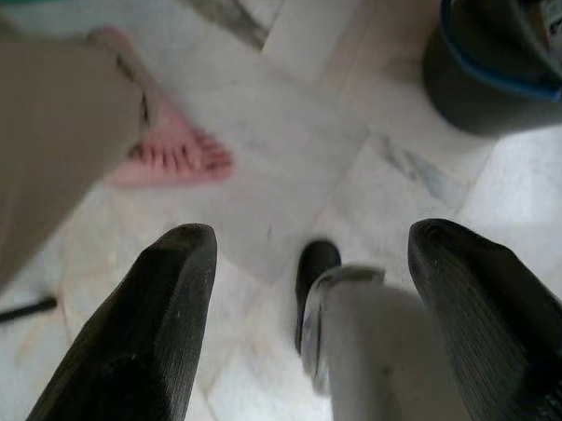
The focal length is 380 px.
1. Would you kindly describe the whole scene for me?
The view looks down at a pale, veined tiled floor, with two black gripper fingers at the lower edges. A bare foot and a beige-clothed leg are on the left, and a pale trouser leg with a dark-covered foot is near the bottom. A dark container with a blue rim stands at the top right, and the picture is rather blurry.
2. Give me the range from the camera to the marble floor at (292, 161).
24.7 in
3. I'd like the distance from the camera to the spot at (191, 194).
24.7 in
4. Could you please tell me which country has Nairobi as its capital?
Kenya
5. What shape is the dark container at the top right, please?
Round, like a bucket
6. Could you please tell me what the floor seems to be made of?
The floor seems to be made of pale marble tiles with grey veins.
